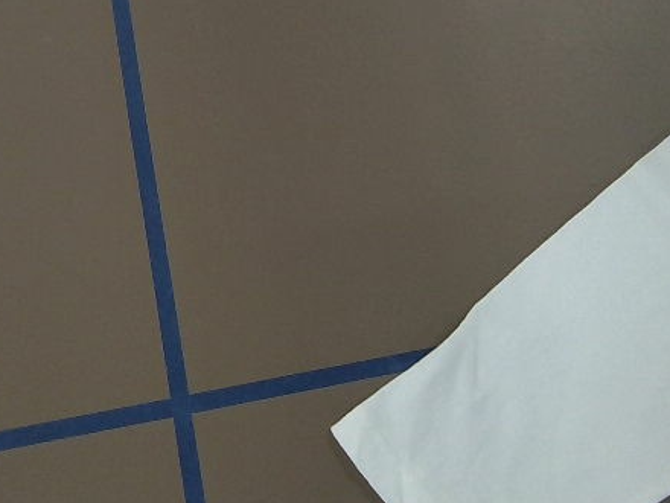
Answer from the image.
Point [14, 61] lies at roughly 39.9 cm from the camera.
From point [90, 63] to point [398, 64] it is 18.2 cm.
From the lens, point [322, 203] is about 40.6 cm away.
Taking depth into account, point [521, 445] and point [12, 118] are 33.7 cm apart.
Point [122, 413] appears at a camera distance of 37.4 cm.
